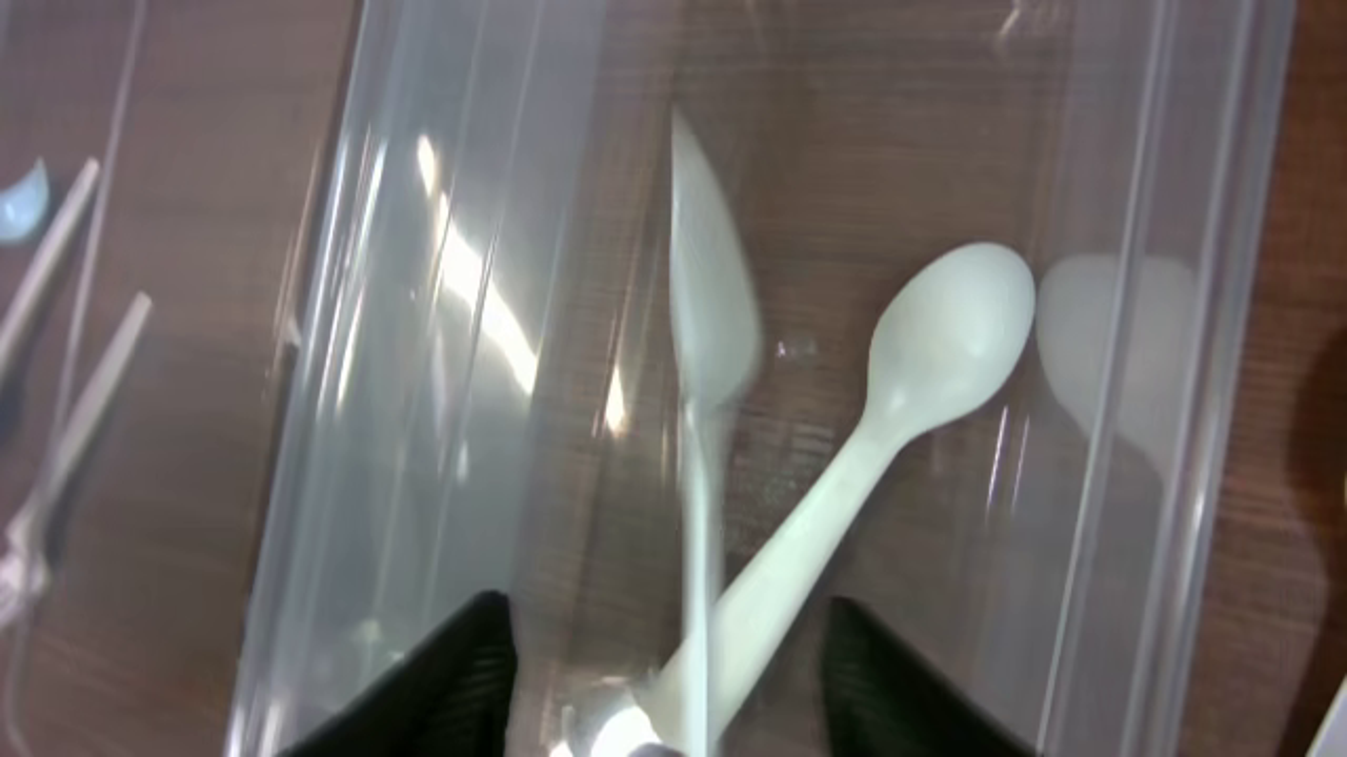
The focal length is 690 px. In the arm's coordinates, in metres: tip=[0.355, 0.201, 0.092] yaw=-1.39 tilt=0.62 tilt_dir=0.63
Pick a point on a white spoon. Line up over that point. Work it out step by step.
White spoon: pixel (952, 333)
Spot straight below the gripper: (771, 546)
Gap right in the picture: about 0.048 m
Gap up in the picture: about 0.054 m
Picture right, in the arm's axes = (cos(yaw), sin(yaw)) = (cos(-1.39), sin(-1.39)) = (0.180, -0.984)
Picture up, in the arm's axes = (-sin(yaw), cos(yaw)) = (0.984, 0.180)
Move = gap right * picture right + gap up * picture up = 0.048 * (0.180, -0.984) + 0.054 * (0.984, 0.180) = (0.062, -0.038) m
New position = tip + move = (0.355, 0.201) + (0.062, -0.038) = (0.417, 0.163) m
Distance to move = sqrt(0.062^2 + (-0.038)^2) = 0.073 m
Lined up to begin with (within 0.02 m)? 0.073 >= 0.02, so no
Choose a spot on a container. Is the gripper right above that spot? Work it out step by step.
Container: pixel (1049, 127)
Spot straight below the gripper: (771, 546)
Gap right in the picture: about 0.075 m
Gap up in the picture: about 0.111 m
Picture right, in the arm's axes = (cos(yaw), sin(yaw)) = (cos(-1.39), sin(-1.39)) = (0.180, -0.984)
Picture up, in the arm's axes = (-sin(yaw), cos(yaw)) = (0.984, 0.180)
Move = gap right * picture right + gap up * picture up = 0.075 * (0.180, -0.984) + 0.111 * (0.984, 0.180) = (0.123, -0.054) m
New position = tip + move = (0.355, 0.201) + (0.123, -0.054) = (0.478, 0.147) m
Distance to move = sqrt(0.123^2 + (-0.054)^2) = 0.134 m
Lined up (within 0.02 m)? 0.134 >= 0.02, so no
